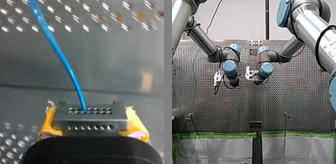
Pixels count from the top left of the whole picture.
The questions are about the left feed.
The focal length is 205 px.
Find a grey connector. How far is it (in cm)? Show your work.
Location: (88, 115)
Edges: (54, 118), (126, 118)
Apparent span = 126 - 54 = 72 px
Physical span: about 4.1 cm
Distance from the camera = focal length * physical span / apparent span = 205 * 4.1 / 72 = 11.7 cm
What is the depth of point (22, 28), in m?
0.236
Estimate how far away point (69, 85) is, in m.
0.235
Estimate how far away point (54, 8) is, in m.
0.219
